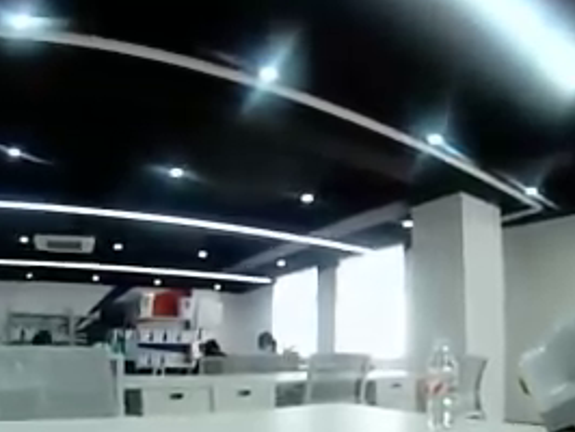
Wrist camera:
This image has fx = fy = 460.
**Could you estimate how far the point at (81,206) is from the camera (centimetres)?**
The camera sees the point at (81,206) at a depth of 495 cm.

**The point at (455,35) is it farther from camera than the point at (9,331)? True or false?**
false

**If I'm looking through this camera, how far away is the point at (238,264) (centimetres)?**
The camera sees the point at (238,264) at a depth of 639 cm.

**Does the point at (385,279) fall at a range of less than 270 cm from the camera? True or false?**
false

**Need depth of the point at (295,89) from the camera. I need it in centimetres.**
The depth of the point at (295,89) is 303 cm.

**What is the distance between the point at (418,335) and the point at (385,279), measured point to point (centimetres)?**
The actual distance between the point at (418,335) and the point at (385,279) is close to 161 cm.

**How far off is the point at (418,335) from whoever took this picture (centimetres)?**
Looking through the camera, the point at (418,335) is about 429 cm away.

